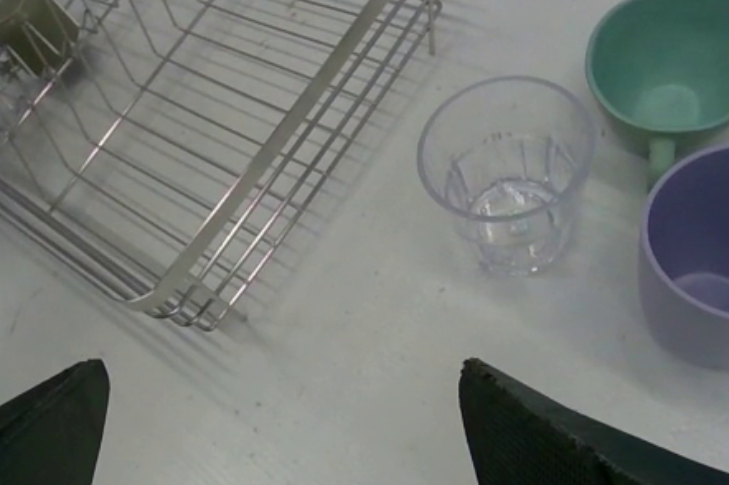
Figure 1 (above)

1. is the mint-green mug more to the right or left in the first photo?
right
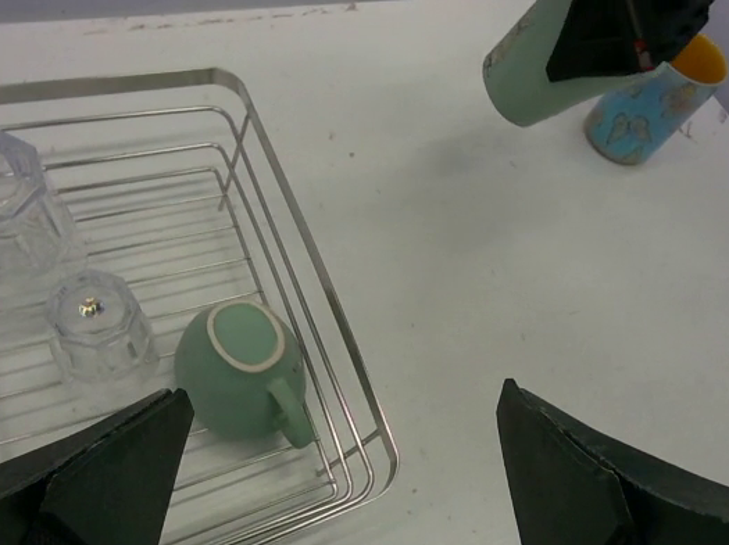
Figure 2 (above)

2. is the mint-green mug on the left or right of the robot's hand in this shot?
left
